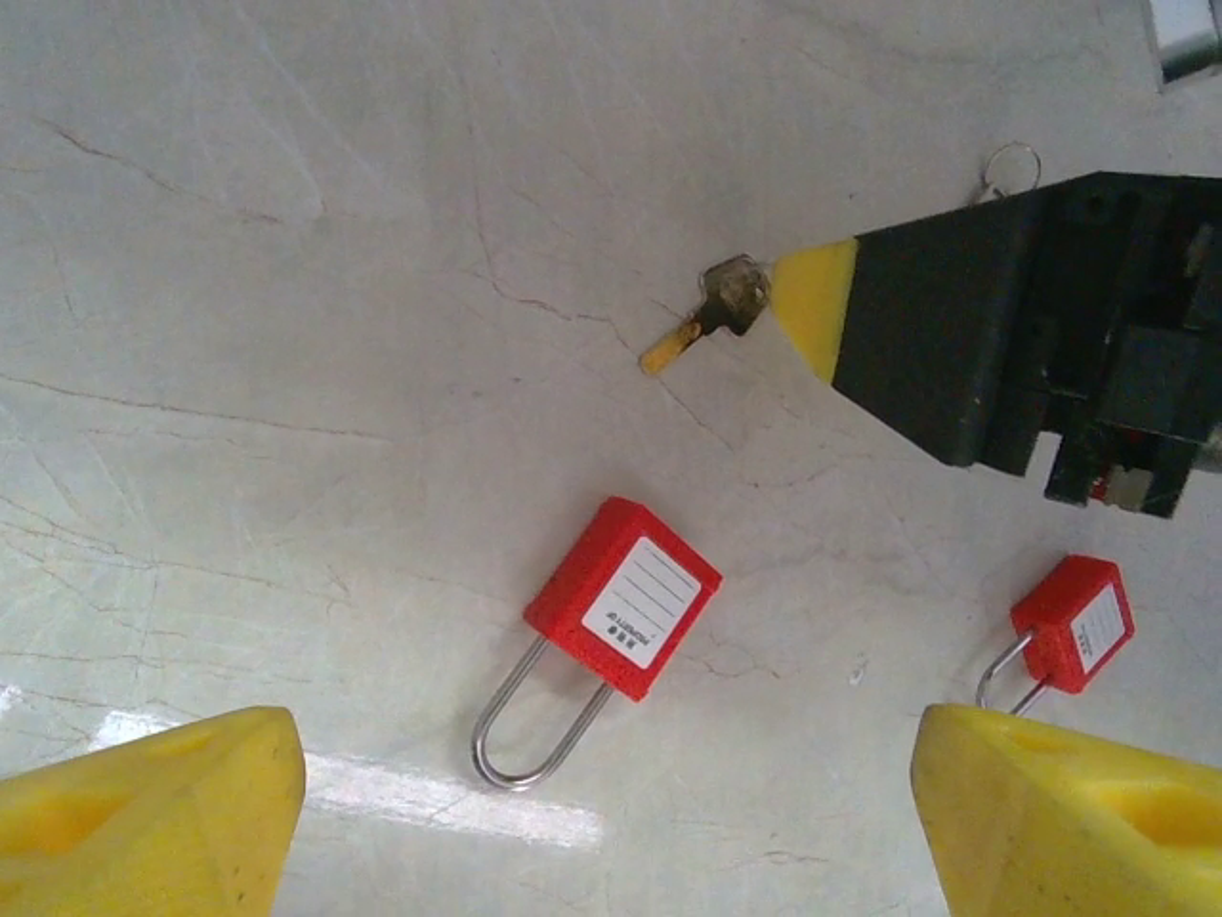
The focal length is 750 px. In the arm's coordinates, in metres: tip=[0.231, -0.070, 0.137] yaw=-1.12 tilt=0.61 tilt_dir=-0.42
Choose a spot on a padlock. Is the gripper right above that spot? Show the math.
Padlock: at (623, 595)
Where the gripper would land: (390, 565)
Offset right in the picture ≈ 0.058 m
Offset up in the picture ≈ -0.010 m
Picture right, in the arm's axes = (cos(yaw), sin(yaw)) = (cos(-1.12), sin(-1.12)) = (0.436, -0.900)
Picture up, in the arm's axes = (-sin(yaw), cos(yaw)) = (0.900, 0.436)
Move = offset right × picture right + offset up × picture up = 0.058 × (0.436, -0.900) + (-0.010) × (0.900, 0.436) = (0.016, -0.057) m
Target = tip + move = (0.231, -0.070) + (0.016, -0.057) = (0.247, -0.127) m
Distance to move = √(0.016² + (-0.057)²) = 0.059 m
Lined up (within 0.02 m)? 0.059 ≥ 0.02, so no
